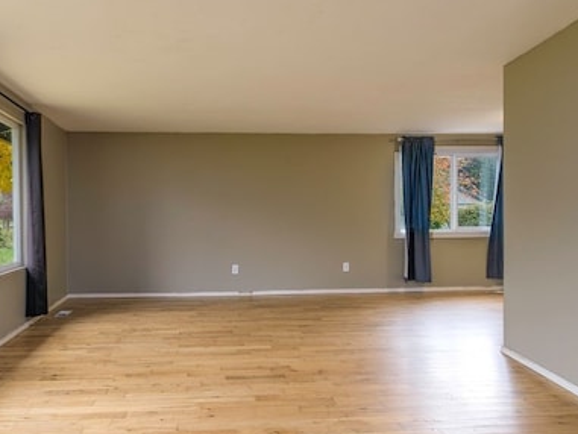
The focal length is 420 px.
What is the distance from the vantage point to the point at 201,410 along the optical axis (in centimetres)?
239

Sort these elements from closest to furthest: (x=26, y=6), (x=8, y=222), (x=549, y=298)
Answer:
(x=26, y=6) → (x=549, y=298) → (x=8, y=222)

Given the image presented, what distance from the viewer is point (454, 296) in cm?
610

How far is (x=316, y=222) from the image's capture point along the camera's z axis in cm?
607

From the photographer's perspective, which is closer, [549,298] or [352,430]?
[352,430]

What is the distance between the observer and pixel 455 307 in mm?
5444

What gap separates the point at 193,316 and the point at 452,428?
9.50 ft

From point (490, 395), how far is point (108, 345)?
2.86 meters

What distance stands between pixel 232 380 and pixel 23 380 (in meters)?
1.44

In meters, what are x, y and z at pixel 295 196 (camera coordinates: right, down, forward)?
(0.04, -0.29, 6.00)

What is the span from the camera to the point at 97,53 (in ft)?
9.27

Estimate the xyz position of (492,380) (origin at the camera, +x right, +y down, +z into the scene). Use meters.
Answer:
(1.34, 1.10, 3.13)

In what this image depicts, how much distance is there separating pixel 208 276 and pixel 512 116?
3.88 meters

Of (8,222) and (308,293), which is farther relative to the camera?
(308,293)

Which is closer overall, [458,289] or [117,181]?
[117,181]

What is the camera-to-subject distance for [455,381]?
3070 millimetres

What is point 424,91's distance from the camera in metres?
4.28

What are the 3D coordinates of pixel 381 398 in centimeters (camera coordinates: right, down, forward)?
(54, 111, 272)

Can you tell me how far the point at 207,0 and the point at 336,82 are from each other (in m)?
1.80

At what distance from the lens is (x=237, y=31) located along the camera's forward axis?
2648 mm

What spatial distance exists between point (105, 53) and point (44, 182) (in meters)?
2.34

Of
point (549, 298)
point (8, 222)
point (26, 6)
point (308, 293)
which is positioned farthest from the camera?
point (308, 293)

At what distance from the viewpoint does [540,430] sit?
2.46 metres
